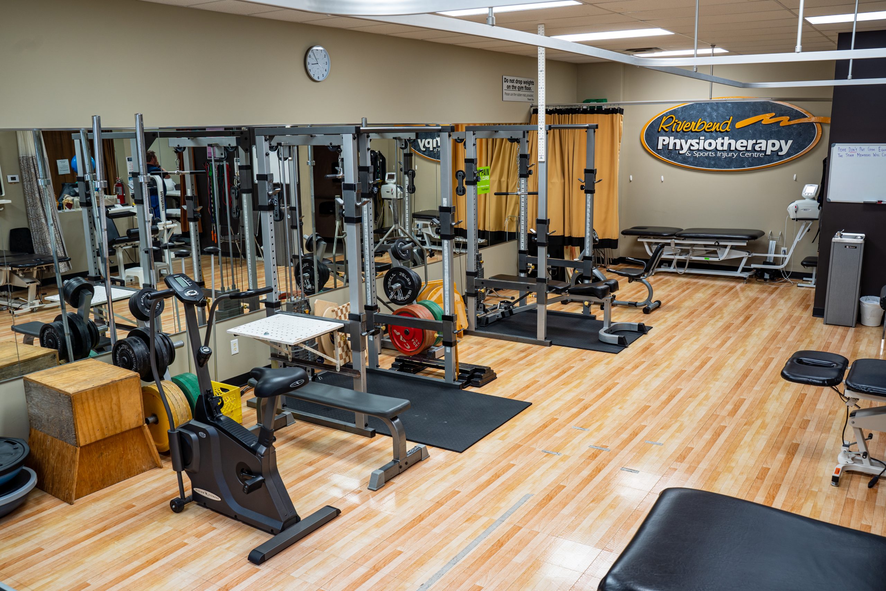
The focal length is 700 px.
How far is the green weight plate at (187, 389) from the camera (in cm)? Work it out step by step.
Edge pixels: (172, 377), (193, 412)
Real size ≈ 24.0 cm
Apparent size = √((193 − 172)² + (412 − 377)²) = 41 px
Distance = focal length × real size ÷ apparent size = 700 × 24.0 ÷ 41 = 409.8 cm
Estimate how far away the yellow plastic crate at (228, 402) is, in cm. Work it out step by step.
Edge pixels: (212, 381), (240, 424)
Real size ≈ 30.7 cm
Apparent size = √((240 − 212)² + (424 − 381)²) = 51 px
Distance = focal length × real size ÷ apparent size = 700 × 30.7 ÷ 51 = 421.4 cm
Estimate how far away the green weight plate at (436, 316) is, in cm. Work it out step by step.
Edge pixels: (418, 301), (441, 340)
Real size ≈ 35.8 cm
Apparent size = √((441 − 418)² + (340 − 301)²) = 45 px
Distance = focal length × real size ÷ apparent size = 700 × 35.8 ÷ 45 = 556.9 cm
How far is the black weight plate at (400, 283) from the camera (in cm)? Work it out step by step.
Edge pixels: (402, 265), (402, 305)
Real size ≈ 30.0 cm
Apparent size = 305 − 265 = 40 px
Distance = focal length × real size ÷ apparent size = 700 × 30.0 ÷ 40 = 525.0 cm
